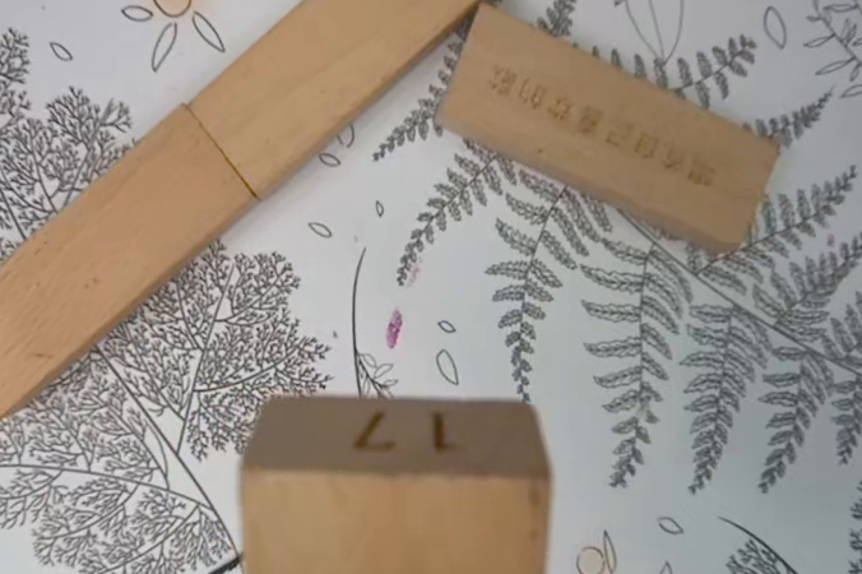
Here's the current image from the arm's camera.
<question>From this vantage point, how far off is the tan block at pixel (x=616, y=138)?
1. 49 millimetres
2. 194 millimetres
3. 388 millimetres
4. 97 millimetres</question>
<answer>2</answer>
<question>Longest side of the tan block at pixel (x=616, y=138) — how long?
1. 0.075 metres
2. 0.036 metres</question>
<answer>1</answer>
